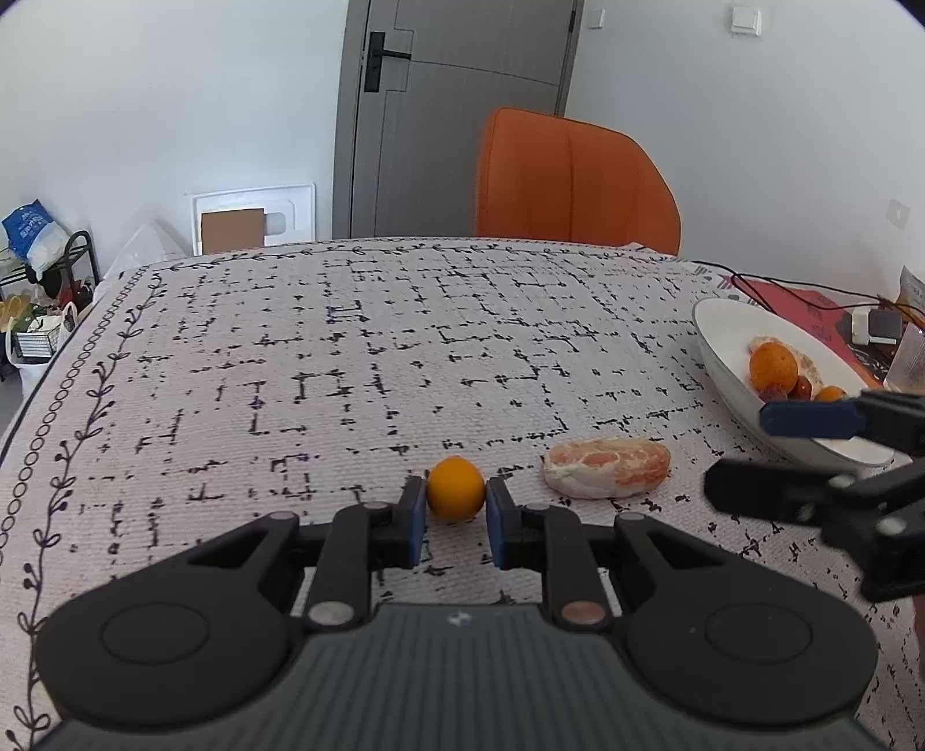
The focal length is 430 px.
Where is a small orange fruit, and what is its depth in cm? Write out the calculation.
Position in the image: (455, 490)
Opposite edges: (455, 456), (455, 523)
Span in pixels = 523 - 456 = 67 px
Real span ~ 2.4 cm
Distance from the camera = focal length * real span / span in pixels = 430 * 2.4 / 67 = 15.4 cm
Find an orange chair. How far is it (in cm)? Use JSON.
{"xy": [573, 182], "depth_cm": 73.5}
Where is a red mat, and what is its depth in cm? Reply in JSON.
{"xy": [795, 305], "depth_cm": 52.4}
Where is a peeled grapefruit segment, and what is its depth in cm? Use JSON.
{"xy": [607, 467], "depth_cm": 17.9}
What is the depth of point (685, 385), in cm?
27.2
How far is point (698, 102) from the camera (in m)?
0.876
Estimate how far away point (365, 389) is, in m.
0.222
